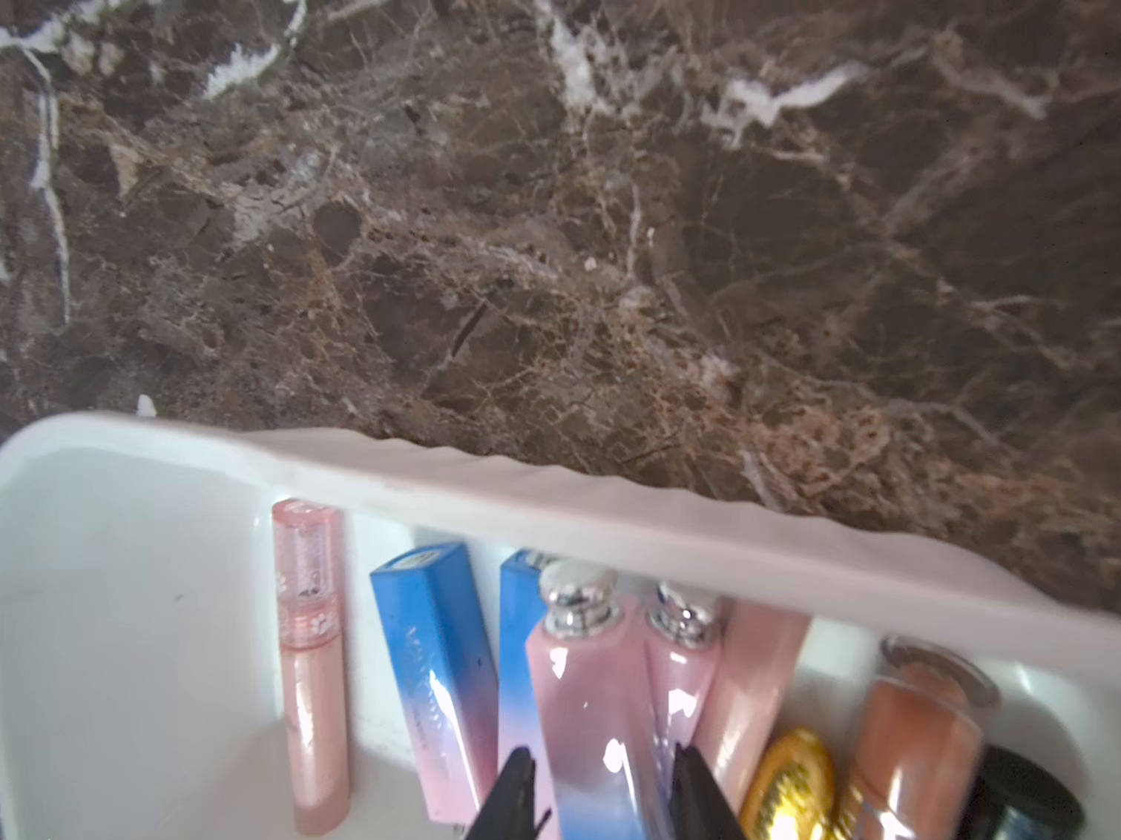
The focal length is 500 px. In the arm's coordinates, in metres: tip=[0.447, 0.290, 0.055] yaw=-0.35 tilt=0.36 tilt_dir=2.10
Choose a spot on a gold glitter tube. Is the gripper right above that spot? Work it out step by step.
Gold glitter tube: at (786, 810)
Spot straight below the gripper: (605, 725)
Gap right in the picture ≈ 0.037 m
Gap up in the picture ≈ -0.029 m
Picture right, in the arm's axes = (cos(yaw), sin(yaw)) = (cos(-0.35), sin(-0.35)) = (0.939, -0.343)
Picture up, in the arm's axes = (-sin(yaw), cos(yaw)) = (0.343, 0.939)
Move = gap right * picture right + gap up * picture up = 0.037 * (0.939, -0.343) + (-0.029) * (0.343, 0.939) = (0.025, -0.040) m
Goal = tip + move = (0.447, 0.290) + (0.025, -0.040) = (0.472, 0.250) m
Length of the move = sqrt(0.025^2 + (-0.040)^2) = 0.047 m
Lined up (within 0.02 m)? 0.047 >= 0.02, so no
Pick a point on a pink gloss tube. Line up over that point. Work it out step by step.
Pink gloss tube: at (306, 523)
Spot straight below the gripper: (605, 725)
Gap right in the picture ≈ -0.099 m
Gap up in the picture ≈ 0.016 m
Picture right, in the arm's axes = (cos(yaw), sin(yaw)) = (cos(-0.35), sin(-0.35)) = (0.939, -0.343)
Picture up, in the arm's axes = (-sin(yaw), cos(yaw)) = (0.343, 0.939)
Move = gap right * picture right + gap up * picture up = -0.099 * (0.939, -0.343) + 0.016 * (0.343, 0.939) = (-0.087, 0.049) m
Goal = tip + move = (0.447, 0.290) + (-0.087, 0.049) = (0.360, 0.339) m
Length of the move = sqrt((-0.087)^2 + 0.049^2) = 0.100 m
Lined up to begin with (within 0.02 m)? 0.100 >= 0.02, so no
